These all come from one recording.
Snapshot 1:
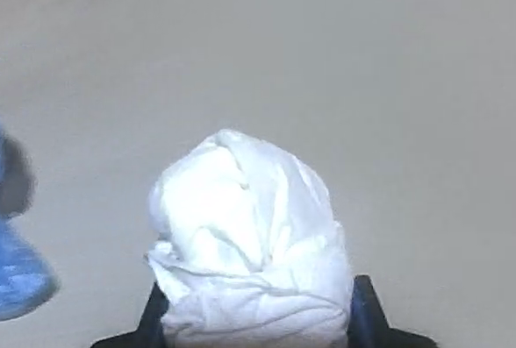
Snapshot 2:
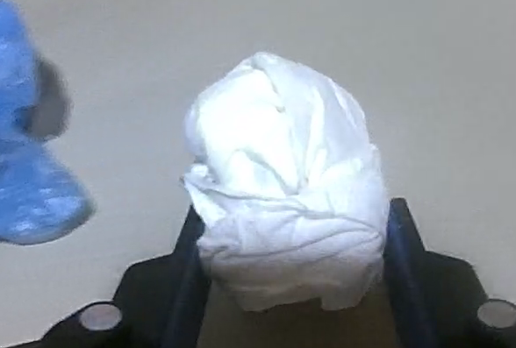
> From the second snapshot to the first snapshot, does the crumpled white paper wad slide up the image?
No.
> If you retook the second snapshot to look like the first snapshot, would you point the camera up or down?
Up.
